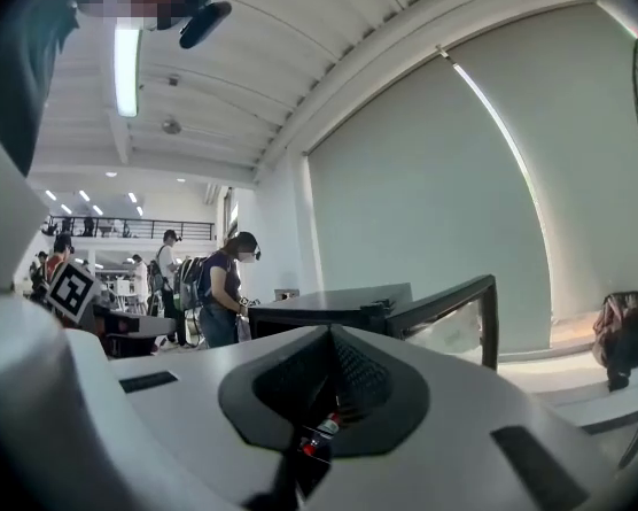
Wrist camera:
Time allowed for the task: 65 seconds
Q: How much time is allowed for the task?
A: The time allowed for the task is 65 seconds.
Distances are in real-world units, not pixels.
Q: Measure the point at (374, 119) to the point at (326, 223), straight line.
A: 3.4 feet
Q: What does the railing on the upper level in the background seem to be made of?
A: The railing seems to be made of dark metal.
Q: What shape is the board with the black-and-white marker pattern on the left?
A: Square
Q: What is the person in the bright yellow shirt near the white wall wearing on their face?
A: The person near the white wall is wearing a dark shirt, not a bright yellow one, and has a white face mask on.
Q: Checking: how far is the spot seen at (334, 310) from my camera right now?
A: 1.0 feet
